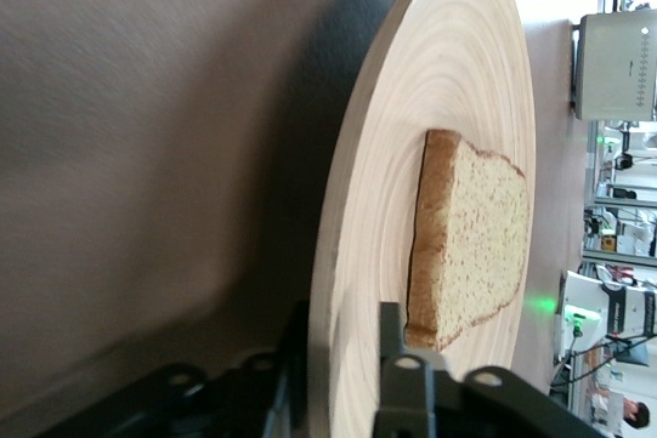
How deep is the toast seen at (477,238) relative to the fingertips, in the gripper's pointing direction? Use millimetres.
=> 125 millimetres
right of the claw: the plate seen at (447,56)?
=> yes
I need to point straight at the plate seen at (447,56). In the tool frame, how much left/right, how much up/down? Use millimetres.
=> right by 46 millimetres; up by 114 millimetres
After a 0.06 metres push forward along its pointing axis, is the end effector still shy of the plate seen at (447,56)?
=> yes
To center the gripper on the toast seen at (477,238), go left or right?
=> right
